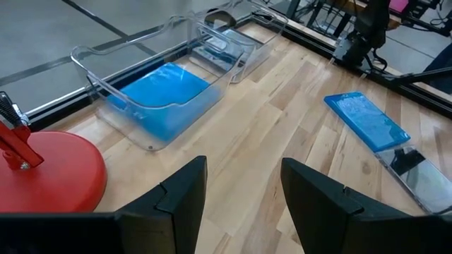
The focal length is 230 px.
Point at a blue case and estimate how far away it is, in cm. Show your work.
Pixel: (382, 134)
Endpoints: (341, 94), (393, 146)
Size in the image = √((393 - 341)² + (146 - 94)²) = 74 px
Physical size ≈ 17.4 cm
Depth = focal length × physical size / size in the image = 230 × 17.4 / 74 = 54.1 cm
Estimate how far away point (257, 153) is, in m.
0.413
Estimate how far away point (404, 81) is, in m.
0.698
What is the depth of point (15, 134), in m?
0.229
